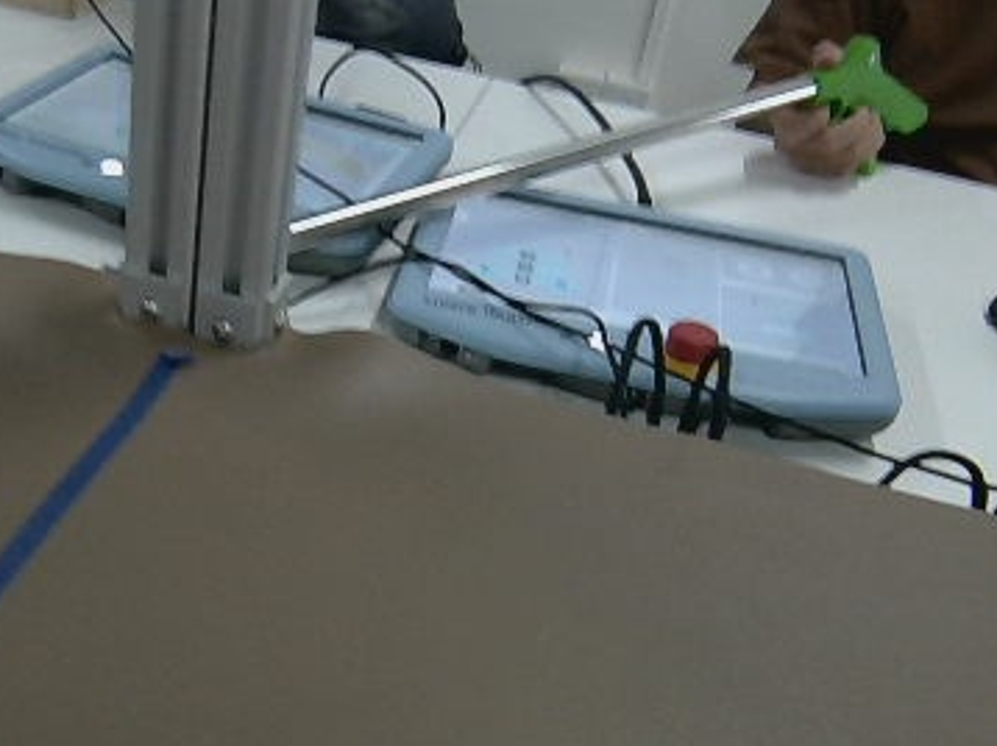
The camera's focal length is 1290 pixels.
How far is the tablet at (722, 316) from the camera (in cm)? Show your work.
Physical span ≈ 28.8 cm
Opposite edges: (417, 258), (890, 349)
Apparent span = √((890 − 417)² + (349 − 258)²) = 482 px
Distance from the camera = focal length × physical span ÷ apparent span = 1290 × 28.8 ÷ 482 = 77.1 cm
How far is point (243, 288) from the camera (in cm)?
52.3
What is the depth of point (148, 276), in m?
0.532
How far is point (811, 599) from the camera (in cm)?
46.0
